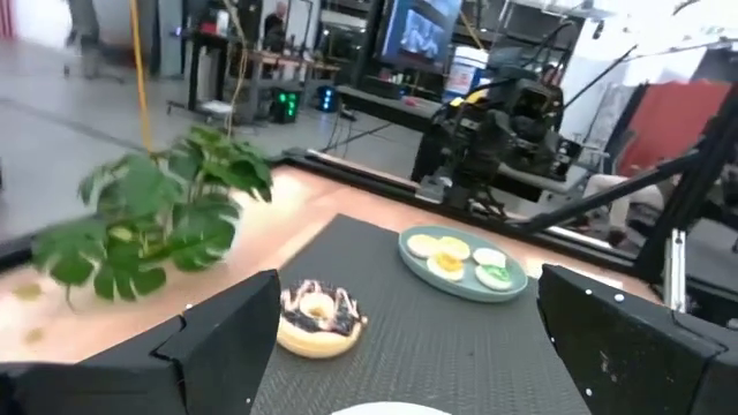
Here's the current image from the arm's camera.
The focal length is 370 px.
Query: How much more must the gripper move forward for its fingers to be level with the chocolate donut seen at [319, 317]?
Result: 17.6 centimeters
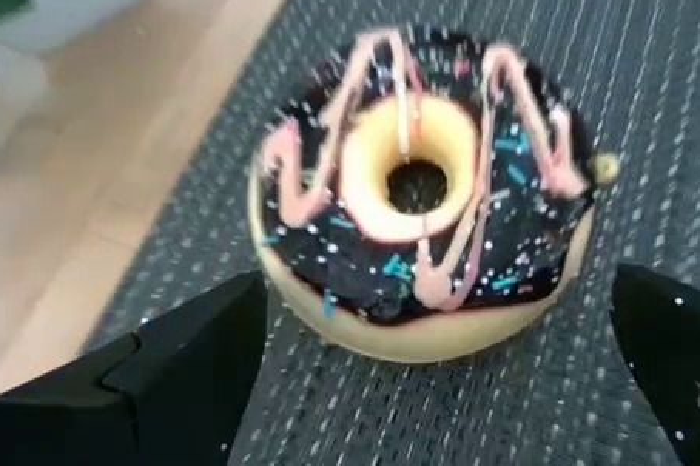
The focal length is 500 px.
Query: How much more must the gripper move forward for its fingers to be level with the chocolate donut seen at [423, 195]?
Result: 3.6 centimeters
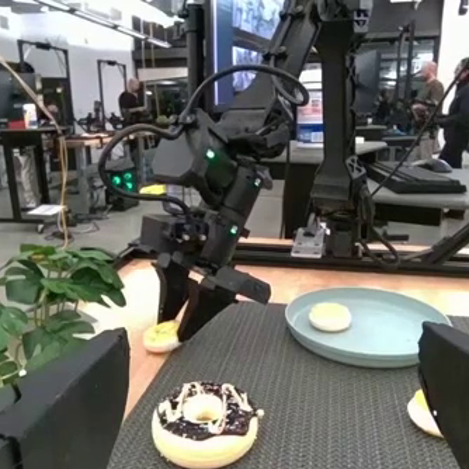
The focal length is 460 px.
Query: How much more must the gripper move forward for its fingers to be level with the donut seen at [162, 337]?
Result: 35.1 centimeters
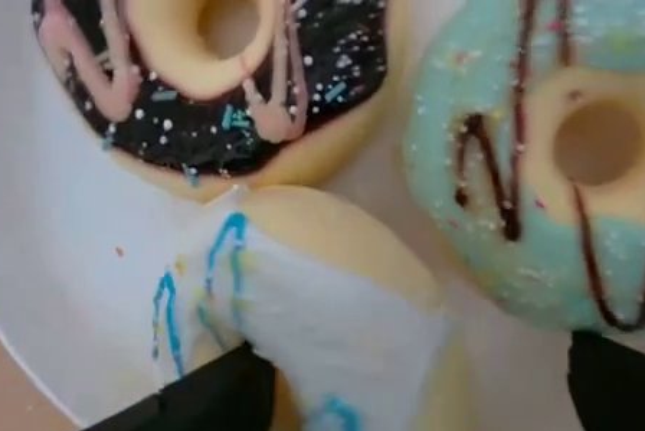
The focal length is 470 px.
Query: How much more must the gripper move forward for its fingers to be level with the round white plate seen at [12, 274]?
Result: 1.3 centimeters
